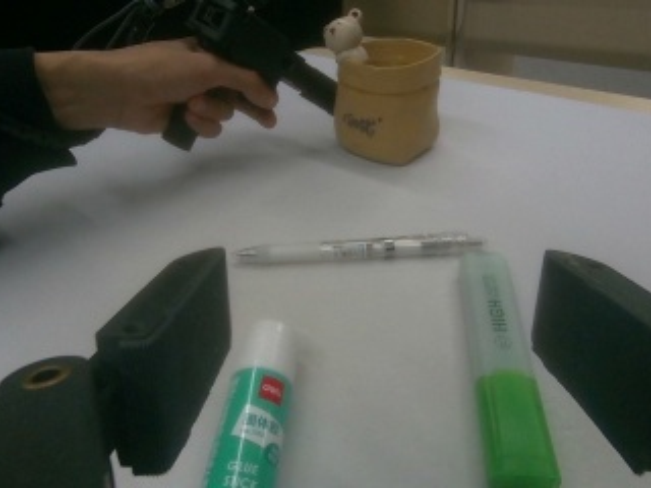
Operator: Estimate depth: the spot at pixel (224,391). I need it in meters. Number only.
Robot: 0.200
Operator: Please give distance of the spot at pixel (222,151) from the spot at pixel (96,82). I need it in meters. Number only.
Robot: 0.126
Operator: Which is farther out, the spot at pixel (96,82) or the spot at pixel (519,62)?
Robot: spot at pixel (519,62)
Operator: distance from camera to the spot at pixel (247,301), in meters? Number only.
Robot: 0.244
